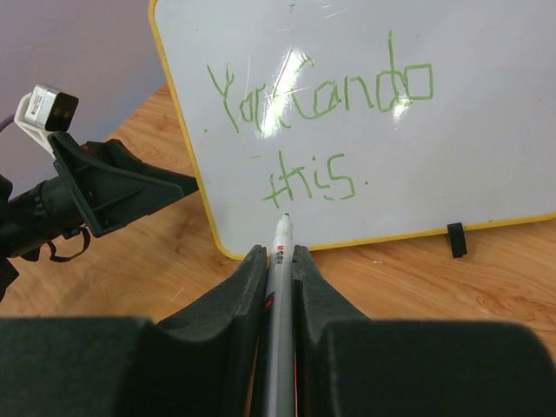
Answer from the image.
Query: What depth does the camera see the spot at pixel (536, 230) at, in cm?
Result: approx. 34.4 centimetres
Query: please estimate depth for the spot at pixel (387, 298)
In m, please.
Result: approx. 0.358 metres
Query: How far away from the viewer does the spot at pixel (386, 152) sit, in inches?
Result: approx. 13.4 inches
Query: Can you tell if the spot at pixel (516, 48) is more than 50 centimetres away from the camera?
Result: no
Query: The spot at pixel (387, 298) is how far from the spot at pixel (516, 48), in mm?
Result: approx. 243 millimetres
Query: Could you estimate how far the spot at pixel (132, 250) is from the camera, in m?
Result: approx. 0.518 metres
